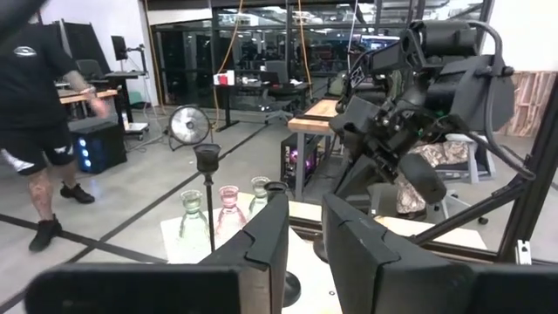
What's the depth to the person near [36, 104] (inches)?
The z-distance from the camera to the person near [36, 104] is 70.3in.
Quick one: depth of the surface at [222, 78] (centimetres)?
The surface at [222, 78] has a depth from the camera of 444.7cm.
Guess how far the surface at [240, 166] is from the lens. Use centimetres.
The surface at [240, 166] lies at roughly 337.8cm from the camera.
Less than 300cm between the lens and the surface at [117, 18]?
no
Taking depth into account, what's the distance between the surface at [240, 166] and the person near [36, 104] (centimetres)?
The segment joining the surface at [240, 166] and the person near [36, 104] has a length of 196.9cm.
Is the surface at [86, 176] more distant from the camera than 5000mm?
no
